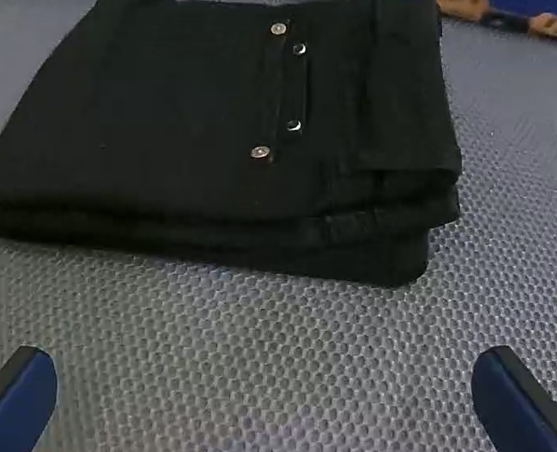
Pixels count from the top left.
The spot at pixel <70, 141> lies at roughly 26.8 cm from the camera.
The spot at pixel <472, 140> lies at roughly 30.8 cm from the camera.
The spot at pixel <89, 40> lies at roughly 32.6 cm from the camera.
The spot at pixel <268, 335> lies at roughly 22.2 cm from the camera.
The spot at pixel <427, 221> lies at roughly 23.6 cm from the camera.
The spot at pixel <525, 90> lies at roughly 34.9 cm from the camera.
